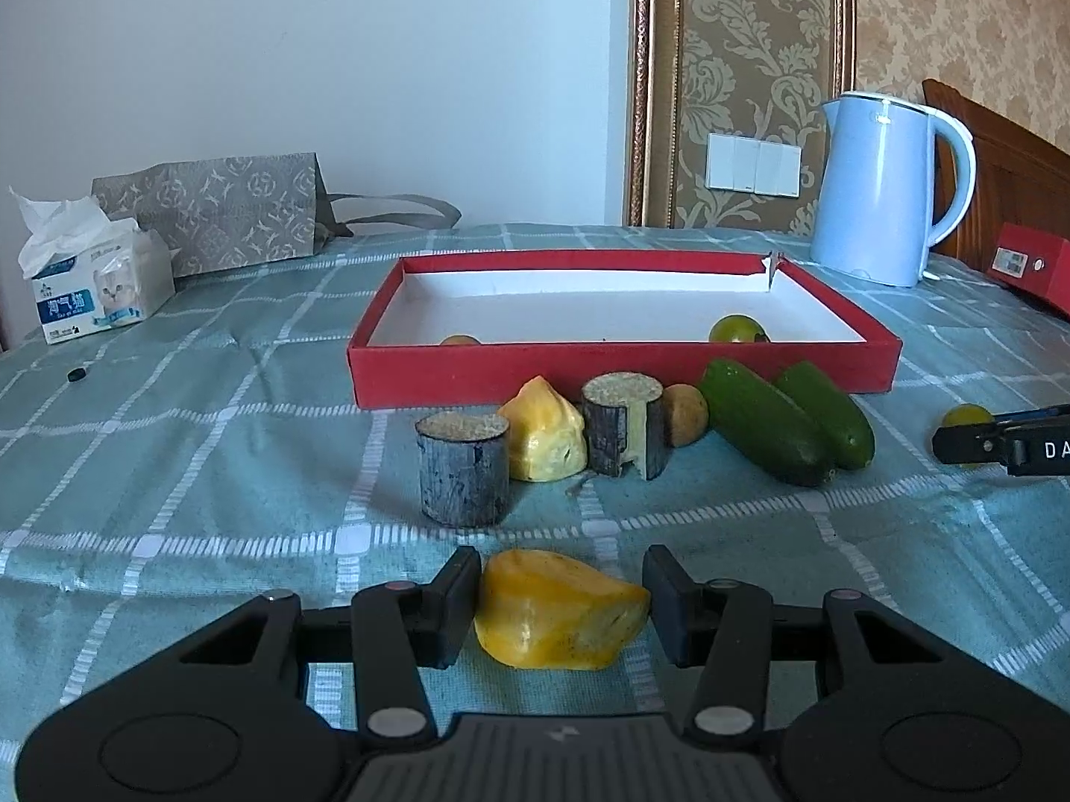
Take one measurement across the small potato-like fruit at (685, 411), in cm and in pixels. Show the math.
Physical span ≈ 2.7 cm
Opposite edges: (682, 383), (690, 444)
Span in pixels = √((690 − 682)² + (444 − 383)²) = 62 px
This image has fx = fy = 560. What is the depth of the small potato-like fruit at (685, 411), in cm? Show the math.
Distance from the camera = focal length × physical span ÷ span in pixels = 560 × 2.7 ÷ 62 = 24.4 cm
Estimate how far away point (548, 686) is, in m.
0.140
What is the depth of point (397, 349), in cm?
25.4
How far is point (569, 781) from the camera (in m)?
0.050
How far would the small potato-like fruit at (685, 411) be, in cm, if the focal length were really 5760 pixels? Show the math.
Distance from the camera = focal length × physical span ÷ span in pixels = 5760 × 2.7 ÷ 62 = 250.8 cm
